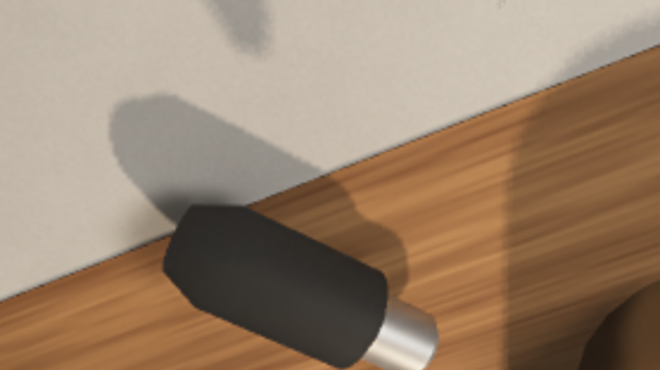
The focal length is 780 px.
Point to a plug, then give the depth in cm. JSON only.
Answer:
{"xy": [295, 290], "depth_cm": 12.0}

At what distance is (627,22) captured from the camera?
11.9 centimetres

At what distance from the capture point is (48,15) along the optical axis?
0.365 ft

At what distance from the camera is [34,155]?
0.404 feet

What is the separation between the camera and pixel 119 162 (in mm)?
125

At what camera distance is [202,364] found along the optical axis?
0.489 ft
